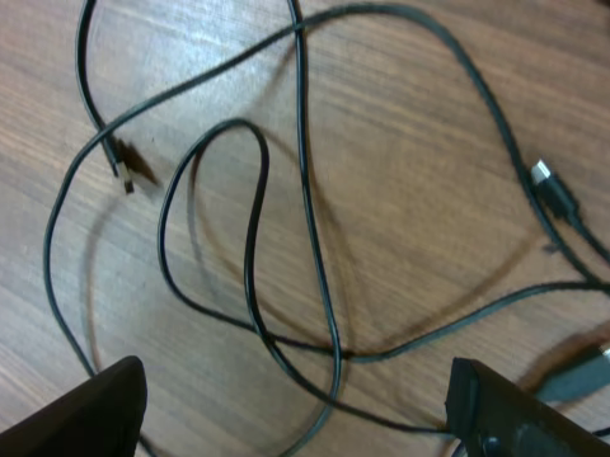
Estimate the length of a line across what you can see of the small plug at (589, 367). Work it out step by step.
Actual size: about 1.5 cm
Opposite edges: (582, 353), (600, 389)
Size in pixels = sqrt((600 - 582)^2 + (389 - 353)^2) = 40 px
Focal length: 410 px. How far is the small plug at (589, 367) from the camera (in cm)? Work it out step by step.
Depth = focal length * actual size / size in pixels = 410 * 1.5 / 40 = 15.4 cm
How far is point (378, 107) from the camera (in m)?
0.181
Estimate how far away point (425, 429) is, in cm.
19.1
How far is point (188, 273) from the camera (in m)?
0.220
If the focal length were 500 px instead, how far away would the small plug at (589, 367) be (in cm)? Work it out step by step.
Depth = focal length * actual size / size in pixels = 500 * 1.5 / 40 = 18.8 cm
